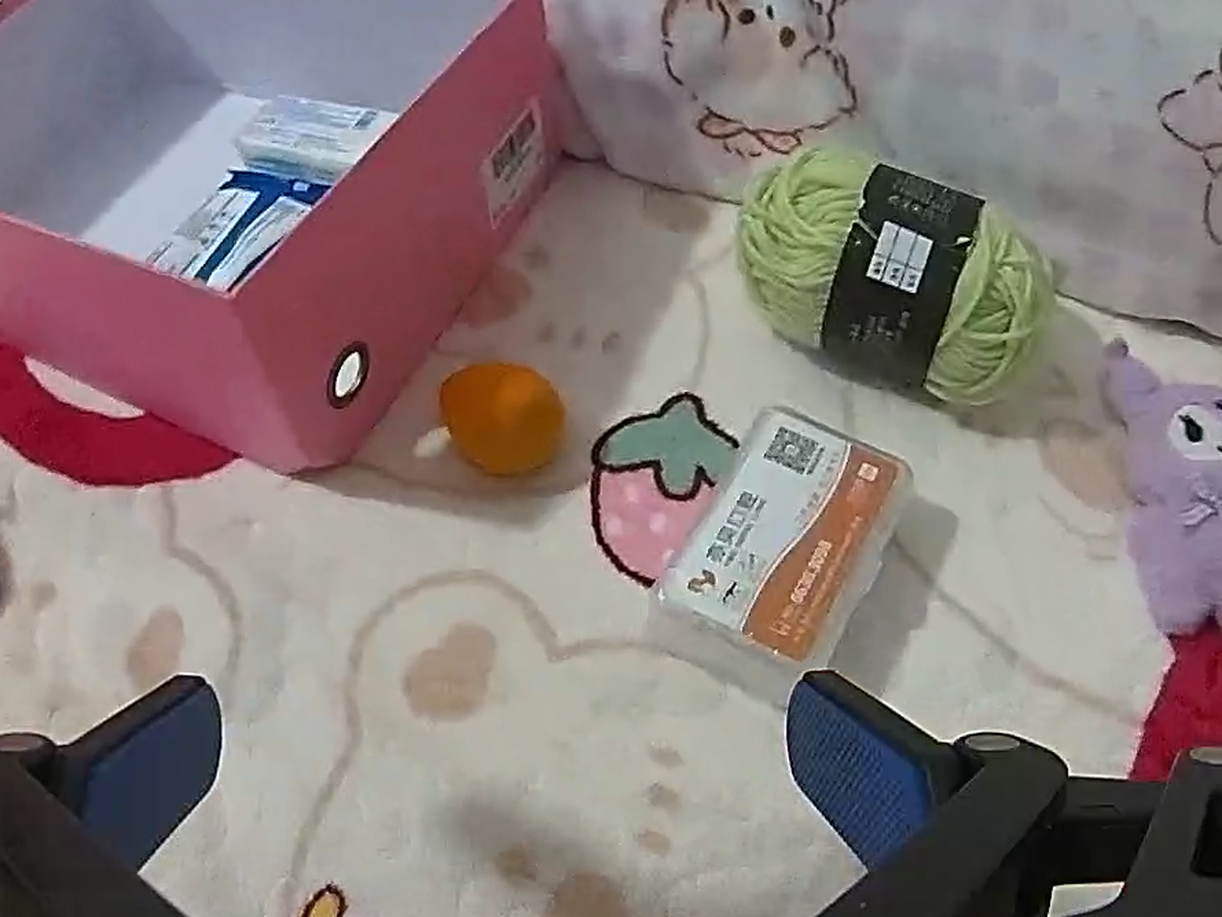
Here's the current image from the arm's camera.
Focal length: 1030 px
Query: Looking from the camera, where would a wedge on the green yarn ball stop it from drifting sideways into the purple plush, right or left?
Result: right
Query: Were the wrist camera rolled upside down about its lens axis, would the green yarn ball show up to the right or left of the orange fruit at <503, 417>?
Result: left
Query: Sweeping your eyes across the image from left to right, which do you reach first, the purple plush or the orange fruit at <503, 417>?
Result: the orange fruit
